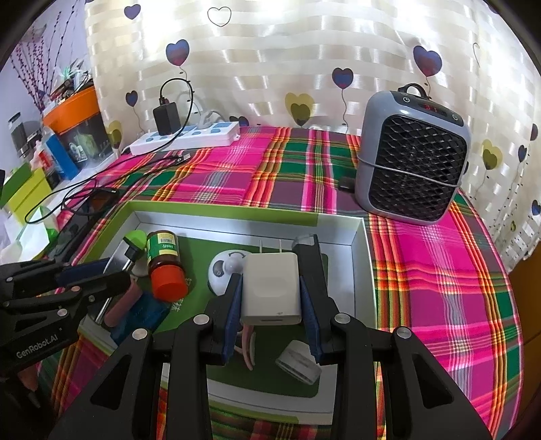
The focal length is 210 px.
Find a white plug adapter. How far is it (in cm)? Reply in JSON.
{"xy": [270, 288], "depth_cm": 10.8}
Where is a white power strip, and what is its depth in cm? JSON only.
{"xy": [185, 135], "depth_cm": 35.5}
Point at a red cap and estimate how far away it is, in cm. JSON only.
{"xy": [165, 267], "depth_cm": 13.8}
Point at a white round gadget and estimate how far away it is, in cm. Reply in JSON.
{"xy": [221, 267], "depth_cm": 14.9}
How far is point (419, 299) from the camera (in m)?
0.135
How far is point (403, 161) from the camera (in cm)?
15.1
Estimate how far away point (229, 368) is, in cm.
11.4
